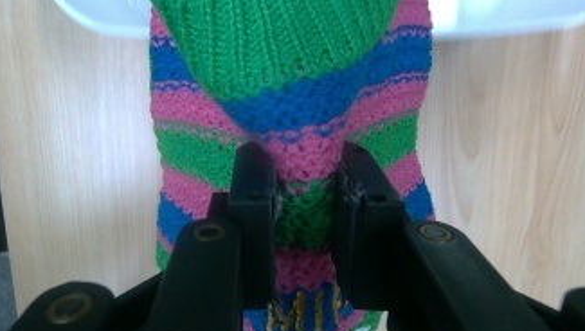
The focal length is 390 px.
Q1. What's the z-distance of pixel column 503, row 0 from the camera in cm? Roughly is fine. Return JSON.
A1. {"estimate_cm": 27}

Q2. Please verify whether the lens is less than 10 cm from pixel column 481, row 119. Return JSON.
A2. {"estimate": false}

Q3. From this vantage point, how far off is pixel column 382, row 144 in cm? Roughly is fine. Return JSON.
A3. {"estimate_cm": 12}

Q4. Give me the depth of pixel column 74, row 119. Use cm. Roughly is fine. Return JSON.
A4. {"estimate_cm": 26}

